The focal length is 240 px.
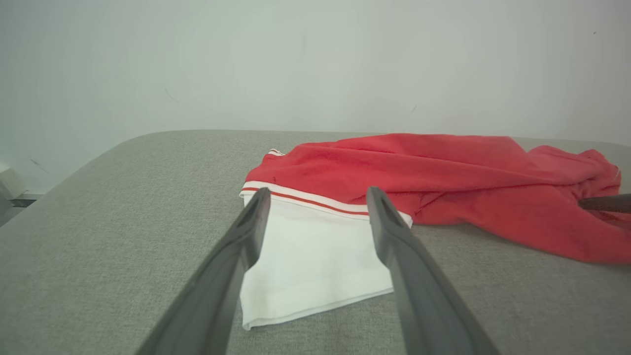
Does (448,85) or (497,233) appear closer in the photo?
(497,233)

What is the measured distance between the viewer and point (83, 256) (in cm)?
20.1

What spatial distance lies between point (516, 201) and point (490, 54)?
0.484 metres

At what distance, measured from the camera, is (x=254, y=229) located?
0.271ft

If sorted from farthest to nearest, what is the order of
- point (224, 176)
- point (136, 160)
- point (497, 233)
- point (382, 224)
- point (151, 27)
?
point (151, 27) → point (136, 160) → point (224, 176) → point (497, 233) → point (382, 224)

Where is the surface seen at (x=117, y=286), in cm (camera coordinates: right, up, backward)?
(-15.7, -7.7, -18.0)

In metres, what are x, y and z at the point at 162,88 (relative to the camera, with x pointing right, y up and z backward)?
(-0.364, 0.238, -0.550)

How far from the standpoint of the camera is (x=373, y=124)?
0.603 meters

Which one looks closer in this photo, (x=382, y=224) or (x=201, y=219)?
(x=382, y=224)

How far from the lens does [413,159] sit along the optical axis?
22.3 cm

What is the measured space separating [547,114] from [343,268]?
74.2cm

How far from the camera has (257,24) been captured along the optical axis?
1.587 feet

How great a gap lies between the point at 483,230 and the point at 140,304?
0.300 m

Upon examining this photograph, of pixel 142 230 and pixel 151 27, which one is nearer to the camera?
pixel 142 230

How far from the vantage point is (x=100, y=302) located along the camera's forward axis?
0.556 feet

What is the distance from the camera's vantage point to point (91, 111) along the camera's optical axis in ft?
1.889

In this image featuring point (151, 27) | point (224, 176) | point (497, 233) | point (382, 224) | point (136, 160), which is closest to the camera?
point (382, 224)

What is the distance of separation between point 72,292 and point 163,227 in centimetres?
8.1

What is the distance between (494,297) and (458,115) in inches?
21.15

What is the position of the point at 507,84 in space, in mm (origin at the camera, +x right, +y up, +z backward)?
(456, 249, -546)

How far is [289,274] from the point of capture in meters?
0.187

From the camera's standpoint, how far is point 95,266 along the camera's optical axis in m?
0.194

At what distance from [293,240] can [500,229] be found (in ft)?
0.610
